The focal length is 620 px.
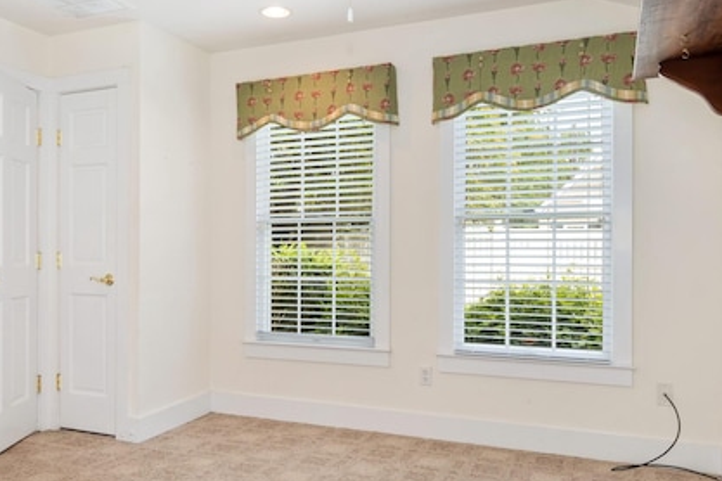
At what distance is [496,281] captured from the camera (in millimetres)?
3713

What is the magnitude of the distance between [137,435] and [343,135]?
89.6 inches

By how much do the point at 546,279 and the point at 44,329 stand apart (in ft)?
10.2

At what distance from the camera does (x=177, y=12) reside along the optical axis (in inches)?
146

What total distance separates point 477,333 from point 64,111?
297cm

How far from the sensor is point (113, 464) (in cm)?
326

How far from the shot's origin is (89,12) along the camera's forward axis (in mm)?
3634

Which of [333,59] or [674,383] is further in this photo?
[333,59]

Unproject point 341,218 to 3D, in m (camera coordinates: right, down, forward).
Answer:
(-0.13, -0.14, 4.09)

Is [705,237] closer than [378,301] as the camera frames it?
Yes

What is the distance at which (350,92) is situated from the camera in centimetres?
402

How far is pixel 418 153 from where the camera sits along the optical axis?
12.9ft

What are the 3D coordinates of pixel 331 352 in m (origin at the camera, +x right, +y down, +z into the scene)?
(-0.20, 0.74, 4.07)

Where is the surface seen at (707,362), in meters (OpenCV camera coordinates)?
(1.80, 0.64, 3.28)

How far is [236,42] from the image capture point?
167 inches

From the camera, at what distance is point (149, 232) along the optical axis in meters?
3.83

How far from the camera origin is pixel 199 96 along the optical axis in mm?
4379

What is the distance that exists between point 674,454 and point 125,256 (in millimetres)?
3296

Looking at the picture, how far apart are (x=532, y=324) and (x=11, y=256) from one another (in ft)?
10.2

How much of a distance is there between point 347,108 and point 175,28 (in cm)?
120
